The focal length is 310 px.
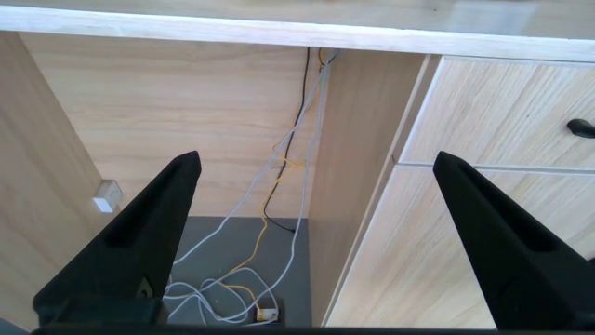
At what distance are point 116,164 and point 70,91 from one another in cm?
26.5

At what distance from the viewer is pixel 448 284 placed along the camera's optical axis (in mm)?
571

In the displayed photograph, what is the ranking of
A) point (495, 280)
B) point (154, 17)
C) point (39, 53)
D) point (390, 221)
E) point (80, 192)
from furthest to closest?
1. point (80, 192)
2. point (39, 53)
3. point (390, 221)
4. point (154, 17)
5. point (495, 280)

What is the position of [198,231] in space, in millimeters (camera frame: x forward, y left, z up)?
(1108, 349, -193)

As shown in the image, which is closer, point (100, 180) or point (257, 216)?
point (100, 180)

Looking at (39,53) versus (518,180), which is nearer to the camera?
(518,180)

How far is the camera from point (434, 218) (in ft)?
1.424

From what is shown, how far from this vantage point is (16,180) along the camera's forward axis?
2.223 ft

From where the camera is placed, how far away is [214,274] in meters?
1.026

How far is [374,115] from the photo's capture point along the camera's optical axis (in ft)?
1.341

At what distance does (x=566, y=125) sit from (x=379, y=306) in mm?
466

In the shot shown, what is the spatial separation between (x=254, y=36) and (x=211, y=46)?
50.9cm

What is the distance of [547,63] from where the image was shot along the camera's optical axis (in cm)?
26.4

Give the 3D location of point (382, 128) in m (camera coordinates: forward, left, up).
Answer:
(0.379, -0.107, 0.060)

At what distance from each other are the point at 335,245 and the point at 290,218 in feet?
1.794

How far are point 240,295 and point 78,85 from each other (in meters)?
0.744

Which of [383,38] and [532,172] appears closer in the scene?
[383,38]

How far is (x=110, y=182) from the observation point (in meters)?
1.003

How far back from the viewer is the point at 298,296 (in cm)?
100.3

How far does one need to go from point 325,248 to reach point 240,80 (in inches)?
18.06

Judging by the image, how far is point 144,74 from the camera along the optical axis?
2.408ft

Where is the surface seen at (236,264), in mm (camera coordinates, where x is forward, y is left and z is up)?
(1047, 200, -295)

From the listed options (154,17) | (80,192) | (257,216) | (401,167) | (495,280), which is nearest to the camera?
(495,280)
